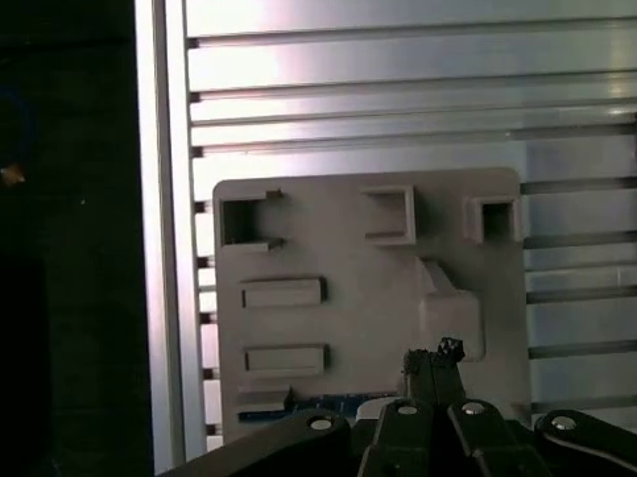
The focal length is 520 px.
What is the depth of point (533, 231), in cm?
37.9
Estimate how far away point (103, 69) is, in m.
1.201
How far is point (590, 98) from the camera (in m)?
0.383
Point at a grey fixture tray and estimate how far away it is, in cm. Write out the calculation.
Position in the image: (372, 280)
Edges: (216, 312), (525, 295)
Size in the image = √((525 − 216)² + (312 − 295)²) = 309 px
Physical size ≈ 21.9 cm
Depth = focal length × physical size ÷ size in the image = 520 × 21.9 ÷ 309 = 36.9 cm
